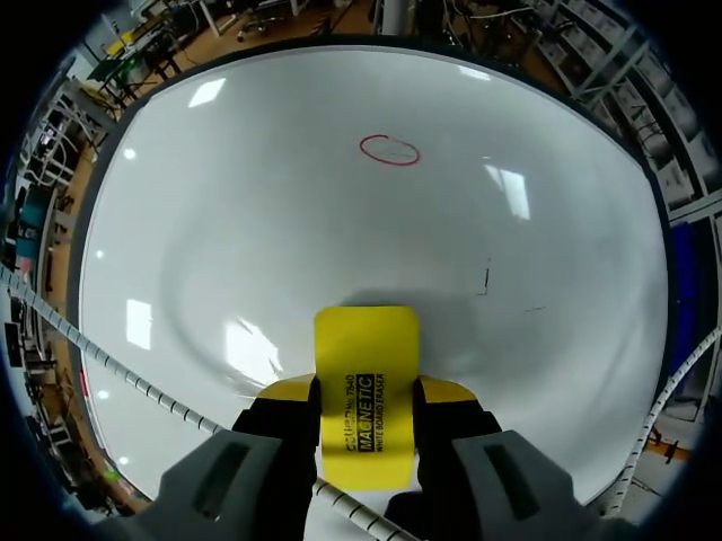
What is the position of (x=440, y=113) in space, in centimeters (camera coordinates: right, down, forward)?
(5.9, -13.0, 15.1)

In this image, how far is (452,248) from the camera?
138 mm

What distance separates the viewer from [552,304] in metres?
0.134

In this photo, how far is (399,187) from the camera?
0.142 m

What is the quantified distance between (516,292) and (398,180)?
0.106m

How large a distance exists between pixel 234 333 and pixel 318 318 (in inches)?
2.89

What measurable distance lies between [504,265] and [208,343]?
7.99 inches

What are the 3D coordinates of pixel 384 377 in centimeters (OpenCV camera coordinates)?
(0.7, 4.3, 9.4)

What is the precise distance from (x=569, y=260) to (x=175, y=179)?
33.4 centimetres

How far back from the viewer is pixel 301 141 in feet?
0.481

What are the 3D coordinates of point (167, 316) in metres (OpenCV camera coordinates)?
(-0.150, 0.031, 0.131)

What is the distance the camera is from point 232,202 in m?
0.141

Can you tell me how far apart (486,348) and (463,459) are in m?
0.101

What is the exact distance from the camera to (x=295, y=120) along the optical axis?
149mm

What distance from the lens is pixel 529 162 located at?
0.147 meters

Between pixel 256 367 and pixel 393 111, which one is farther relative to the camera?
pixel 393 111

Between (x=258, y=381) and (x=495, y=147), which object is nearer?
(x=258, y=381)

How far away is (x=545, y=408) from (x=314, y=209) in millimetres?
224

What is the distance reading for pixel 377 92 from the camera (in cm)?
15.3

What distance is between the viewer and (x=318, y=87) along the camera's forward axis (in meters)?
0.154
